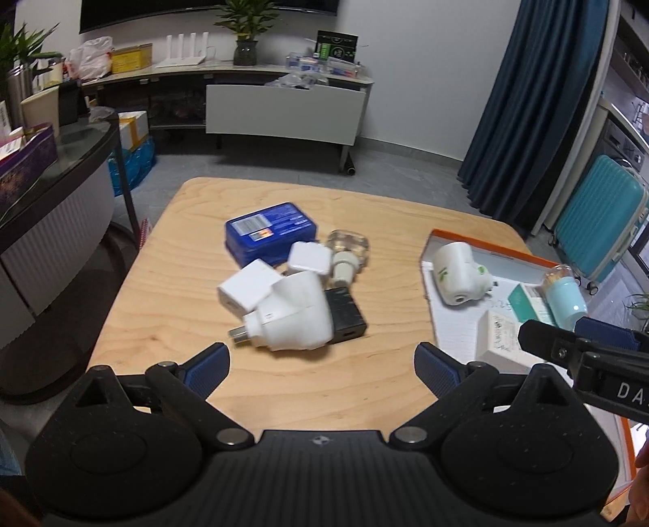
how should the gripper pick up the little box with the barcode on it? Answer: grip it gently by two opposite sides so the cardboard doesn't get crushed.
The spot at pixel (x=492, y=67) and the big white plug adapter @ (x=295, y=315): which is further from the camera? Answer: The spot at pixel (x=492, y=67)
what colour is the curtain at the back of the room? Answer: the curtain is dark navy blue.
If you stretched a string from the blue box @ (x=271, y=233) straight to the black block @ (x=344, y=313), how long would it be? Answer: Approx. 4.4 inches
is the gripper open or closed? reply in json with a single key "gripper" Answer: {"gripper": "open"}
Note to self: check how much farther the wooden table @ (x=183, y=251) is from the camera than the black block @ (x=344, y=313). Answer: Approx. 2.0 inches
